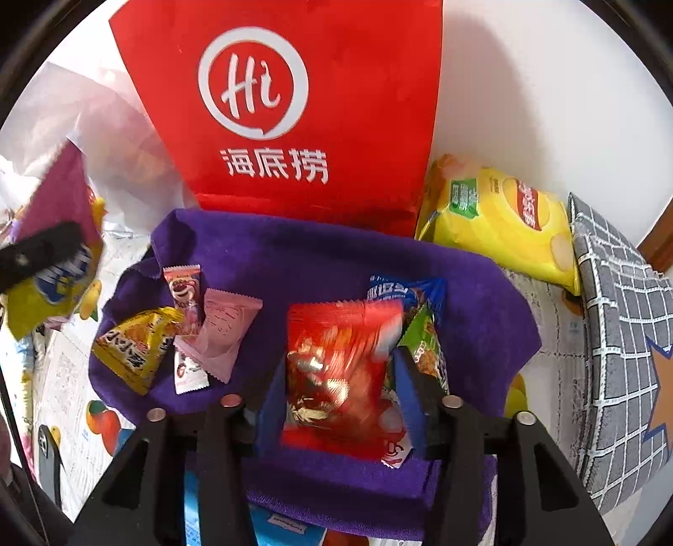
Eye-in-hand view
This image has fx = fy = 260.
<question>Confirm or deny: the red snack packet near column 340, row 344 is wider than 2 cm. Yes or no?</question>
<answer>yes</answer>
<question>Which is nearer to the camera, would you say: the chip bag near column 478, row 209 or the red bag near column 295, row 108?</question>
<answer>the red bag</answer>
